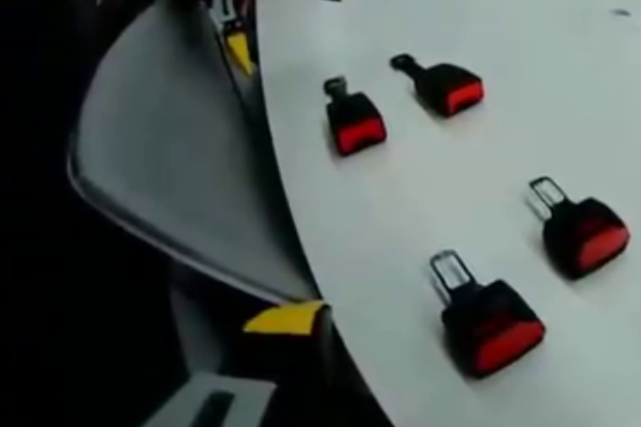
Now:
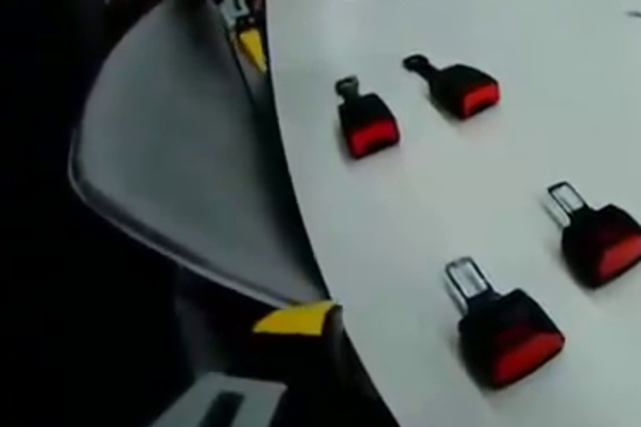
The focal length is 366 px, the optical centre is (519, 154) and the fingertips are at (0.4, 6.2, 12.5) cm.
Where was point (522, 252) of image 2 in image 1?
[505, 245]
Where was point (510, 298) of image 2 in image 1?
[492, 289]
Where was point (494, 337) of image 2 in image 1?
[476, 327]
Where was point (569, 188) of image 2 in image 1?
[551, 182]
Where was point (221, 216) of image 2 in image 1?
[215, 212]
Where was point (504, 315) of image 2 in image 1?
[485, 306]
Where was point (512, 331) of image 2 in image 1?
[493, 320]
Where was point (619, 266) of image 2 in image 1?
[599, 257]
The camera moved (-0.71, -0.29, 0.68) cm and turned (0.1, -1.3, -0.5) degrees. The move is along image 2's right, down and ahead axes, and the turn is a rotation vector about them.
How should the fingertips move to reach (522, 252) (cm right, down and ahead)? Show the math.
In image 1: (505, 245)
Lens distortion: small
With the camera's turn undone = (505, 245) rotated by (-0.1, 1.3, 0.5) degrees = (513, 246)
Parallax in x = 513 − 522 = -9 px, too small to triangulate
Depth ≈ 25.5 cm
Right of the camera ≈ 0.3 cm
Down from the camera ≈ 7.0 cm
Offset = (right, down, depth) − fingertips = (0.3, 7.0, 25.5) − (0.4, 6.2, 12.5) = (-0.1, 0.8, 13.0) cm
Would closing now pinch that exact spot? no
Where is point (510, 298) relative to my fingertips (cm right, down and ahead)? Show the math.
In image 1: (492, 289)
Lens distortion: too large to triangulate
Depth ≈ 20.1 cm
Right of the camera ≈ -0.5 cm
Down from the camera ≈ 8.4 cm
Offset = (right, down, depth) − fingertips = (-0.5, 8.4, 20.1) − (0.4, 6.2, 12.5) = (-0.9, 2.2, 7.6) cm
Would closing now pinch that exact spot? no
